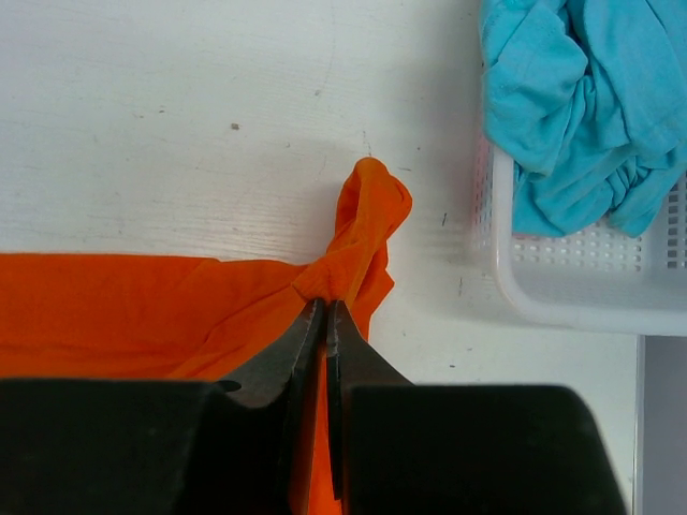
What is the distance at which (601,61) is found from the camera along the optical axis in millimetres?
265

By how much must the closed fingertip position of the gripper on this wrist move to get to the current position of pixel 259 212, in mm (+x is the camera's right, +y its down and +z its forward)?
(-60, -57, 182)

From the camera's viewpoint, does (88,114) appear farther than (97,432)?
Yes

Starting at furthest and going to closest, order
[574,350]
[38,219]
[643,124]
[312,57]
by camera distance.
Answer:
1. [574,350]
2. [312,57]
3. [38,219]
4. [643,124]

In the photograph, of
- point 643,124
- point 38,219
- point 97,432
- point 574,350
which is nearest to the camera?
point 97,432

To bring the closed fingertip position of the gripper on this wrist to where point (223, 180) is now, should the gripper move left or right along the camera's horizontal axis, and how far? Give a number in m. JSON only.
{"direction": "left", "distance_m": 0.087}

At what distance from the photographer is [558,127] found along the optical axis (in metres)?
0.274

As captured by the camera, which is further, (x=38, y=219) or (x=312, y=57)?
(x=312, y=57)

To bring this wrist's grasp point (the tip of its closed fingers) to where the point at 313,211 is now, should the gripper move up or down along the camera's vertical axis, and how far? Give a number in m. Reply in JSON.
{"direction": "up", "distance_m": 0.059}

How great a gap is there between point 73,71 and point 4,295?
0.170m

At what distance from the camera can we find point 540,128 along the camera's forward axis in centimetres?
27.3

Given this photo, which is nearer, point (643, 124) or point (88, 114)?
point (643, 124)

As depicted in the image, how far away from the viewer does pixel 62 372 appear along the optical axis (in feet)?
0.960

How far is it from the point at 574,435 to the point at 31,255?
358 mm

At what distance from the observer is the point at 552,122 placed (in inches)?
10.82

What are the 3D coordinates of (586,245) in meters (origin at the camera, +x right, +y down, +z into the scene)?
(0.224, -0.017, 0.386)

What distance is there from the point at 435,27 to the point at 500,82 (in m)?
0.172

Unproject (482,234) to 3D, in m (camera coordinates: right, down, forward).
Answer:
(0.108, -0.023, 0.327)

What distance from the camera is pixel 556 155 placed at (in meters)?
0.276

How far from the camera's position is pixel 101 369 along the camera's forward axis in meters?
0.298

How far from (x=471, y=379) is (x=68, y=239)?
0.338 m

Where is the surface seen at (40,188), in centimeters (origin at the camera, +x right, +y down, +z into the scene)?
(-21.9, -5.5, 30.0)

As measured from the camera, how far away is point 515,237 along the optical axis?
37.1 cm

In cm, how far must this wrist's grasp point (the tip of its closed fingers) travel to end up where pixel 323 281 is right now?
1.1

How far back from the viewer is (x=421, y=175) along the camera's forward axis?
14.17 inches

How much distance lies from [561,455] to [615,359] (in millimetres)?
439

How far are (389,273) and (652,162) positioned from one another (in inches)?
8.88
